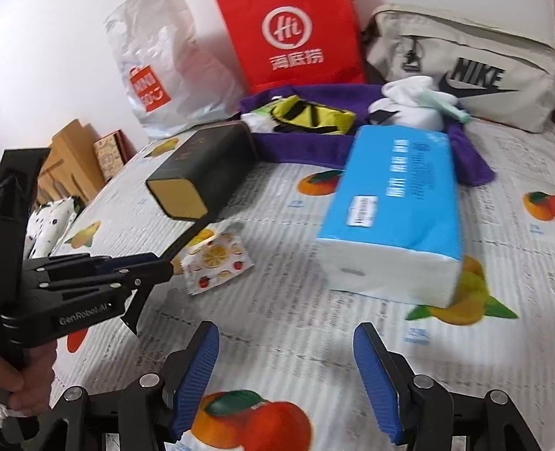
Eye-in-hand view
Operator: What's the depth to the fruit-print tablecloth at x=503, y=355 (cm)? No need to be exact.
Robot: Roughly 12 cm
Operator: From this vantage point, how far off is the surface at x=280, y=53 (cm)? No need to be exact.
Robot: Roughly 44 cm
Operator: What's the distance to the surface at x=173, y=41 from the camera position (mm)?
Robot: Roughly 389 mm
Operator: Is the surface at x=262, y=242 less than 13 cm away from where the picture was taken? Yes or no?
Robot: No
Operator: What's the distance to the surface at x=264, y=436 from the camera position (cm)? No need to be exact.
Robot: Roughly 13 cm
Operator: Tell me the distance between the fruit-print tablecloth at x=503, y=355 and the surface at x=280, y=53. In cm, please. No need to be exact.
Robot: Roughly 53 cm
